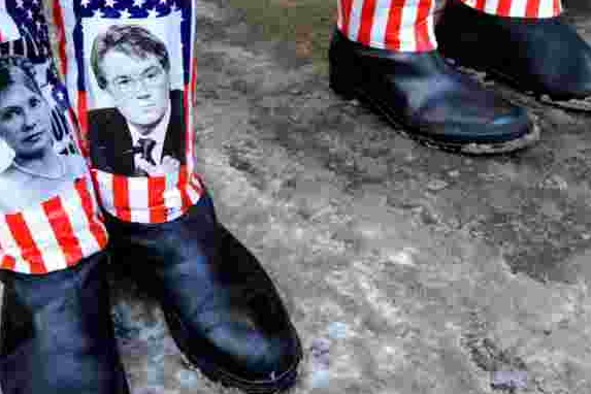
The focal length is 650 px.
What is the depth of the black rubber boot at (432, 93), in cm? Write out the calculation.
Edges: (331, 37), (535, 140)
True span ≈ 37.6 cm
Span in the image = √((535 - 331)² + (140 - 37)²) = 229 px
Depth = focal length · true span / span in the image = 650 · 37.6 / 229 = 106.7 cm
